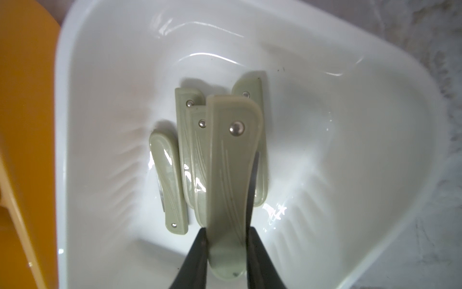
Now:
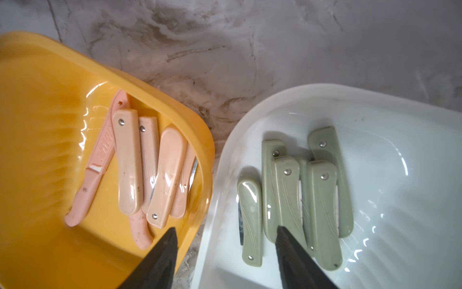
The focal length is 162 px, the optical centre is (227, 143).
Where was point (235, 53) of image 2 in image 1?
out of view
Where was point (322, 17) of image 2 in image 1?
out of view
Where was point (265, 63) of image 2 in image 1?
out of view
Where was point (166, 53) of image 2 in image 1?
out of view
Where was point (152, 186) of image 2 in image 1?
hidden
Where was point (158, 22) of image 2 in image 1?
out of view
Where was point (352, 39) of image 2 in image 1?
out of view
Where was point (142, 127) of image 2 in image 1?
hidden
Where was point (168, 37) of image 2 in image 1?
out of view
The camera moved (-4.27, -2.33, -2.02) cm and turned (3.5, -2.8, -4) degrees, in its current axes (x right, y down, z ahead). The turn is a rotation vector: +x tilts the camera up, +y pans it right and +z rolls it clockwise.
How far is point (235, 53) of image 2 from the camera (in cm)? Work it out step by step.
In image 1: out of view, so can't triangulate
Estimated depth ≈ 13.6 cm
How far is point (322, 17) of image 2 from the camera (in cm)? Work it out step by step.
In image 1: out of view, so can't triangulate
Estimated depth ≈ 12.1 cm
